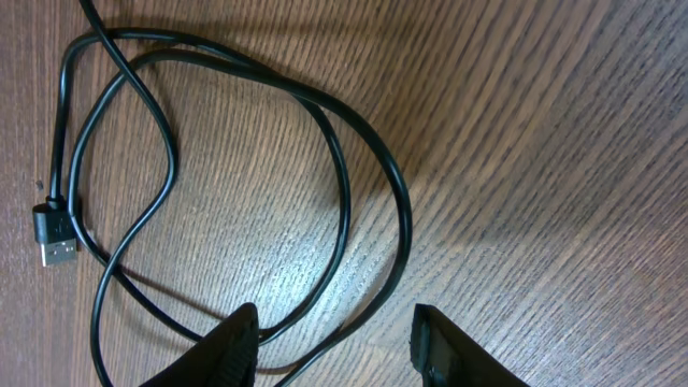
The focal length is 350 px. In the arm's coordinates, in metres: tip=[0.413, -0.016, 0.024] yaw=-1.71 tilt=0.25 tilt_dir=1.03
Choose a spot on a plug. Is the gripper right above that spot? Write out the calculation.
Plug: at (54, 230)
Where the gripper would land: (363, 258)
Gap right in the image ≈ -0.134 m
Gap up in the image ≈ -0.001 m
Image right, in the arm's axes = (cos(yaw), sin(yaw)) = (cos(-1.71), sin(-1.71)) = (-0.139, -0.990)
Image up, in the arm's axes = (-sin(yaw), cos(yaw)) = (0.990, -0.139)
Move = gap right * image right + gap up * image up = -0.134 * (-0.139, -0.990) + (-0.001) * (0.990, -0.139) = (0.018, 0.133) m
Target = tip + move = (0.413, -0.016) + (0.018, 0.133) = (0.431, 0.117) m
Distance to move = sqrt(0.018^2 + 0.133^2) = 0.134 m
Lined up (within 0.02 m)? 0.134 >= 0.02, so no
